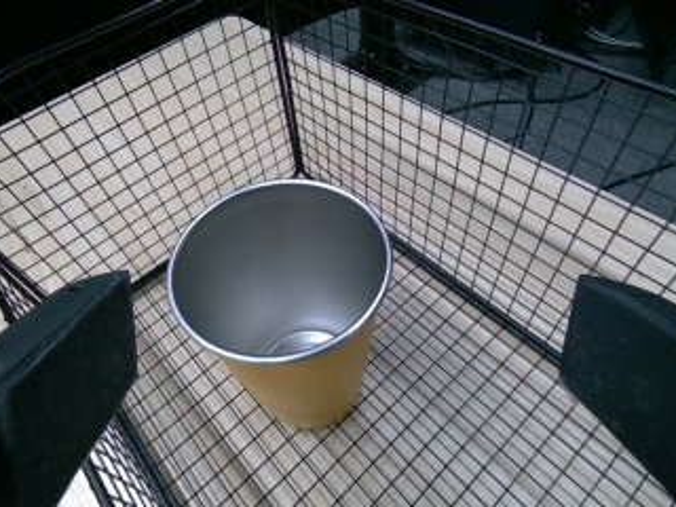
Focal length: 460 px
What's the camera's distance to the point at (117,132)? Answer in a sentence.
From the lens, the point at (117,132) is about 42.9 cm away.
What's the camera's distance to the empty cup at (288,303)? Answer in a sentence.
From the lens, the empty cup at (288,303) is about 25.9 cm away.
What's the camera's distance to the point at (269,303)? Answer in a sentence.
From the lens, the point at (269,303) is about 25.0 cm away.
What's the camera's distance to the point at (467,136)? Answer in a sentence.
From the lens, the point at (467,136) is about 38.6 cm away.
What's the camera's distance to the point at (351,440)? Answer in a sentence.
From the lens, the point at (351,440) is about 24.4 cm away.
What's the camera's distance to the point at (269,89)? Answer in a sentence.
From the lens, the point at (269,89) is about 45.2 cm away.
